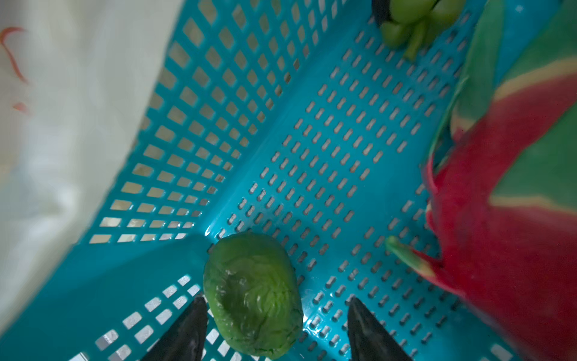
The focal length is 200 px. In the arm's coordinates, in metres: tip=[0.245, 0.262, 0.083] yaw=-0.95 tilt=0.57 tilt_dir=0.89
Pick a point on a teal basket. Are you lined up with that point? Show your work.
Teal basket: at (289, 125)
Spot straight below the gripper: (289, 285)
Offset right in the picture ≈ -0.006 m
Offset up in the picture ≈ 0.102 m
Picture right, in the arm's axes = (cos(yaw), sin(yaw)) = (cos(-0.95), sin(-0.95)) = (0.582, -0.813)
Picture up, in the arm's axes = (-sin(yaw), cos(yaw)) = (0.813, 0.582)
Move = offset right · picture right + offset up · picture up = -0.006 · (0.582, -0.813) + 0.102 · (0.813, 0.582) = (0.079, 0.064) m
Goal = tip + move = (0.245, 0.262) + (0.079, 0.064) = (0.324, 0.326) m
Length of the move = √(0.079² + 0.064²) = 0.102 m
Lined up (within 0.02 m)? 0.102 ≥ 0.02, so no
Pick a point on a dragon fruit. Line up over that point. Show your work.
Dragon fruit: at (502, 209)
Spot straight below the gripper: (289, 285)
Offset right in the picture ≈ 0.079 m
Offset up in the picture ≈ 0.042 m
Picture right, in the arm's axes = (cos(yaw), sin(yaw)) = (cos(-0.95), sin(-0.95)) = (0.582, -0.813)
Picture up, in the arm's axes = (-sin(yaw), cos(yaw)) = (0.813, 0.582)
Move = offset right · picture right + offset up · picture up = 0.079 · (0.582, -0.813) + 0.042 · (0.813, 0.582) = (0.080, -0.040) m
Goal = tip + move = (0.245, 0.262) + (0.080, -0.040) = (0.325, 0.222) m
Length of the move = √(0.080² + (-0.040)²) = 0.089 m
Lined up before moving (within 0.02 m)? 0.089 ≥ 0.02, so no
